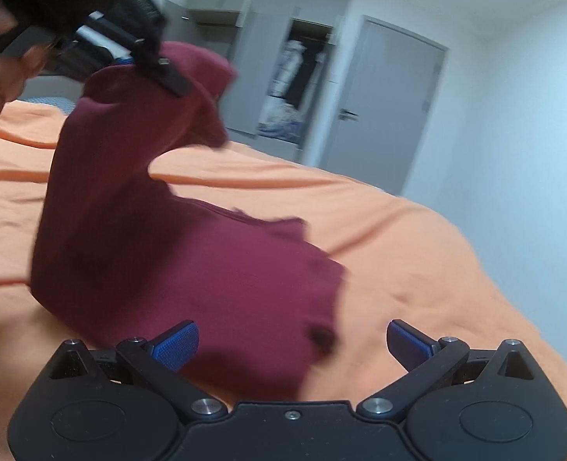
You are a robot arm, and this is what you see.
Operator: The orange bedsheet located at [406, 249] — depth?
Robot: ~44.8 centimeters.
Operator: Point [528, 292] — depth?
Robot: ~110.1 centimeters.
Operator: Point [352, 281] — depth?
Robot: ~32.2 centimeters.
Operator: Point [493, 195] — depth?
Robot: ~165.5 centimeters.
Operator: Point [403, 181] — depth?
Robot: ~269.3 centimeters.
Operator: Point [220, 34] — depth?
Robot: ~288.1 centimeters.
